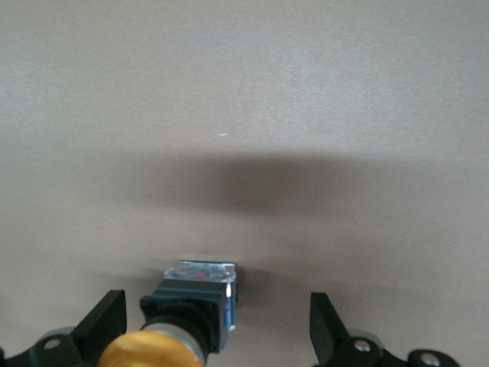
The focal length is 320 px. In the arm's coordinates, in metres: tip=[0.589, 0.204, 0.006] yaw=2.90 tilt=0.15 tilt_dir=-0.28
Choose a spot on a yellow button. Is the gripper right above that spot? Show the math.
Yellow button: at (155, 356)
Spot straight below the gripper: (220, 300)
Offset right in the image ≈ -0.007 m
Offset up in the image ≈ 0.013 m (measured parallel to the ground, though from here the point appears below the landing spot)
Image right, in the arm's axes = (cos(yaw), sin(yaw)) = (cos(2.90), sin(2.90)) = (-0.971, 0.239)
Image up, in the arm's axes = (-sin(yaw), cos(yaw)) = (-0.239, -0.971)
Move = offset right × image right + offset up × image up = -0.007 × (-0.971, 0.239) + 0.013 × (-0.239, -0.971) = (0.004, -0.014) m
Target = tip + move = (0.589, 0.204) + (0.004, -0.014) = (0.593, 0.190) m
Length of the move = √(0.004² + (-0.014)²) = 0.015 m
Lined up (within 0.02 m)? 0.015 < 0.02, so yes
